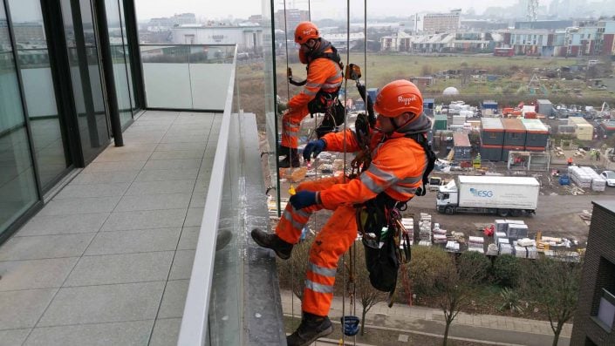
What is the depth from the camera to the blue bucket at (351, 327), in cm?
453.1
